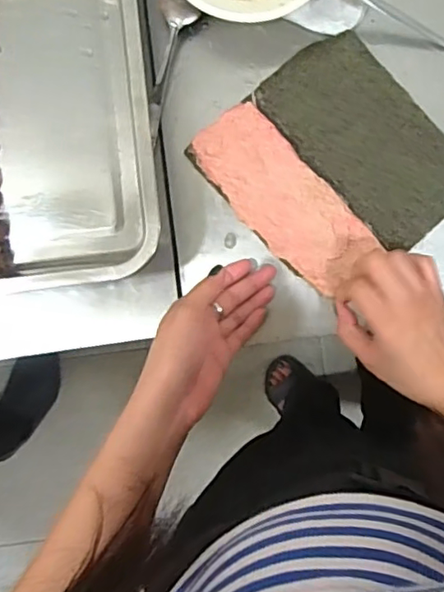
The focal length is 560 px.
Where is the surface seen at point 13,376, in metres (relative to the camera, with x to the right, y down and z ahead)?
(-0.441, 0.166, 1.315)

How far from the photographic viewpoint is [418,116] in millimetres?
457

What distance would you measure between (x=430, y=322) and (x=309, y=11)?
11.37 inches

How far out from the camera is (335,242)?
469 millimetres

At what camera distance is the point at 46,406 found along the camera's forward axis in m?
1.295

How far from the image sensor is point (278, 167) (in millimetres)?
479

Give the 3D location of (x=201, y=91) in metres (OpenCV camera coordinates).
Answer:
(-0.017, -0.184, 0.498)

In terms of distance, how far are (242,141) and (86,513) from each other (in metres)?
0.306

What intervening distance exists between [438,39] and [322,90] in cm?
11.5

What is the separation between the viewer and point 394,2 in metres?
0.462

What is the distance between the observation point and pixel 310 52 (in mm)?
474

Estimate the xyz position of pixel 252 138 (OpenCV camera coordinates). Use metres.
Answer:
(0.027, -0.138, 0.481)

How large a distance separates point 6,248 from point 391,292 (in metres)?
0.348

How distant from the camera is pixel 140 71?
1.507 feet

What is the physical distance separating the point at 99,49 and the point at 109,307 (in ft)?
0.764

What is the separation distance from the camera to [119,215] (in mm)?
513

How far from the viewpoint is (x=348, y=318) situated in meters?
0.441
